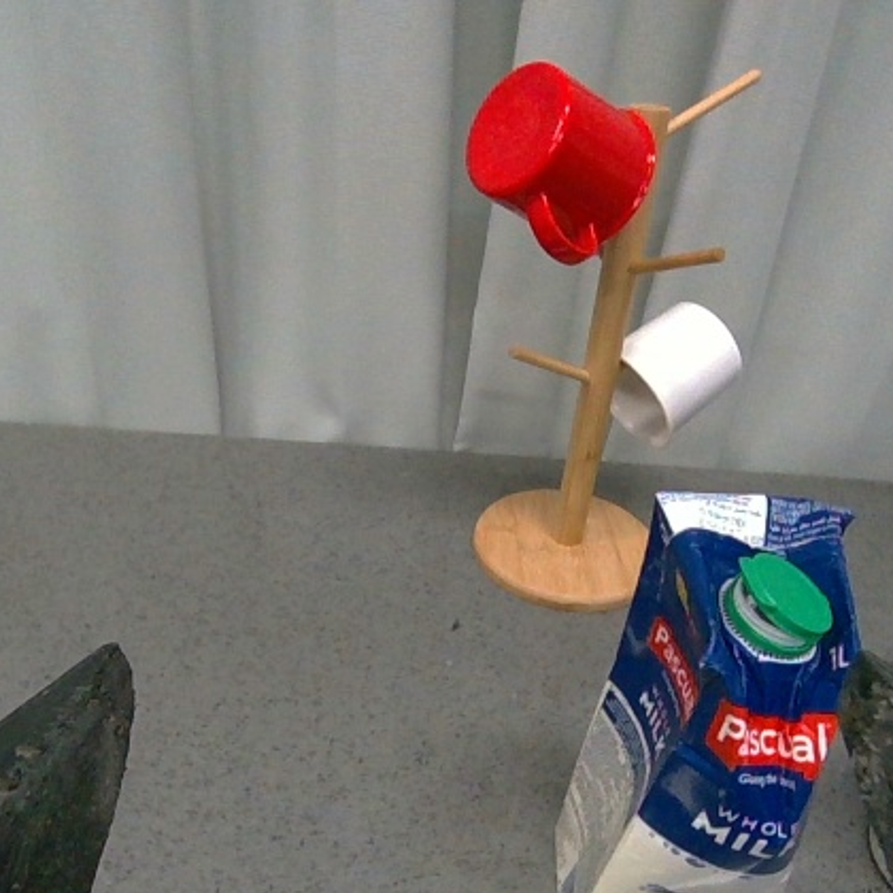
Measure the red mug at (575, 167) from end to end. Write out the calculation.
Real span ≈ 9.4 cm
Opposite edges: (491, 91), (631, 218)
Apparent span = √((631 − 491)² + (218 − 91)²) = 189 px
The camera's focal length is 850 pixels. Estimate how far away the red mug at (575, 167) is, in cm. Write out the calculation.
Depth = focal length × real span / apparent span = 850 × 9.4 / 189 = 42.3 cm
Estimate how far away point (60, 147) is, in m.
0.603
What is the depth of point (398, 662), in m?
0.507
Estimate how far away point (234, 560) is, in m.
0.583
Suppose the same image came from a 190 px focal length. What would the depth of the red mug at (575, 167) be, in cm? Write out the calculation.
Depth = focal length × real span / apparent span = 190 × 9.4 / 189 = 9.4 cm
